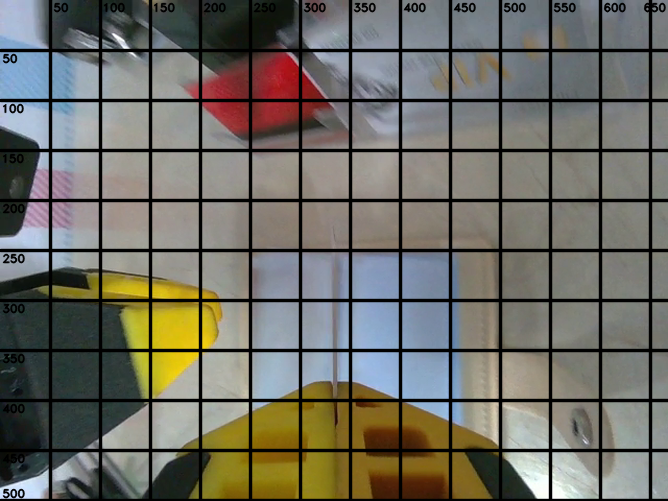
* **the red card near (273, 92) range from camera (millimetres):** 189
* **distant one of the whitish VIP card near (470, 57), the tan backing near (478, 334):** tan backing
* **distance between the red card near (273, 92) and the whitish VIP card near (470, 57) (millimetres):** 94
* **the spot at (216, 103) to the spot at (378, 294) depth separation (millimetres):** 35
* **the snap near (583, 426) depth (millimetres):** 134
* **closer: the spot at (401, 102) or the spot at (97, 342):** spot at (97, 342)
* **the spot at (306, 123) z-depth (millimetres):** 201
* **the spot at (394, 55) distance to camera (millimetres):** 140
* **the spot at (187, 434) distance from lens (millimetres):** 325
